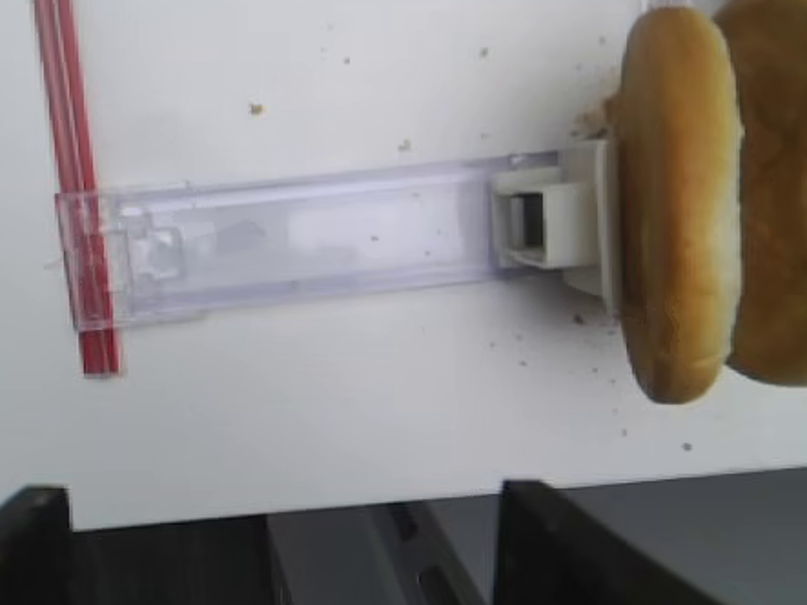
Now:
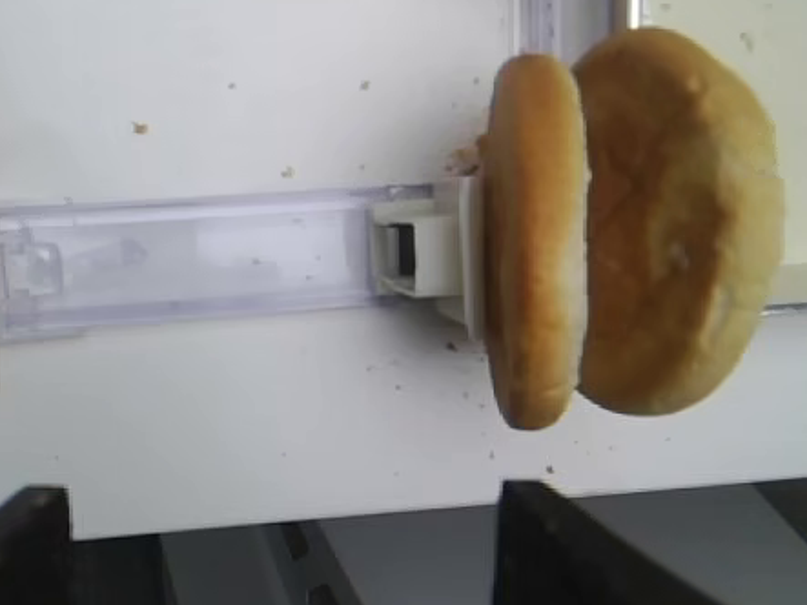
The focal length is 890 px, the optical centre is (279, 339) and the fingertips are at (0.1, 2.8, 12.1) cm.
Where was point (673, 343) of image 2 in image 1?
out of view
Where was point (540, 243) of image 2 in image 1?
[689, 205]
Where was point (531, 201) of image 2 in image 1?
[678, 161]
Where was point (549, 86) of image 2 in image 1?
[693, 39]
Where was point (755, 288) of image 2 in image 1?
out of view
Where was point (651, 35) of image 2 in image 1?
out of view
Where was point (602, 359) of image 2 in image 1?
[751, 328]
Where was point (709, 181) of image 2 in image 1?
out of view
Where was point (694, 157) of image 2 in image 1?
out of view
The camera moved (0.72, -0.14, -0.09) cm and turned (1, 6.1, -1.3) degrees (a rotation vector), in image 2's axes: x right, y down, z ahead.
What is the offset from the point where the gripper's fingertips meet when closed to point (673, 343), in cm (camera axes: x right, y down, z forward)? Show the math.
Same point in image 1: out of view, so can't triangulate
Depth by eye: about 18.9 cm
Right of the camera = (x - centre x) * depth / focal length = (673 - 279) * 18.9 / 890 = 8.4 cm
Down from the camera = (y - centre y) * depth / focal length = (343 - 339) * 18.9 / 890 = 0.1 cm
Offset = (right, down, depth) - fingertips = (8.4, 0.1, 18.9) - (0.1, 2.8, 12.1) = (8.3, -2.7, 6.8) cm
Between the fingers? no
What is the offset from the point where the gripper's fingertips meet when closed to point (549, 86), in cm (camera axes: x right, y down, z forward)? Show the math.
Same point in image 1: (693, 39)
Lens distortion: small
Without the rotation = (693, 39) rotated by (-1, -6.1, 1.3) degrees = (587, 76)
Disparity in x = 587 - 549 = 38 px
Pixels from centre = 587 - 279 = 308 px
Depth = (focal length * move right - pixels from centre * move ahead) / disparity = (890 * 0.72 - 308 * (-0.09)) / 38 = (640.8 - (-27.72)) / 38 = 668.52 / 38 = 17.6 cm
Right of the camera = (x - centre x) * depth / focal length = (549 - 279) * 17.6 / 890 = 5.3 cm
Down from the camera = (y - centre y) * depth / focal length = (86 - 339) * 17.6 / 890 = -5.0 cm
Offset = (right, down, depth) - fingertips = (5.3, -5.0, 17.6) - (0.1, 2.8, 12.1) = (5.2, -7.8, 5.5) cm
Between the fingers? no
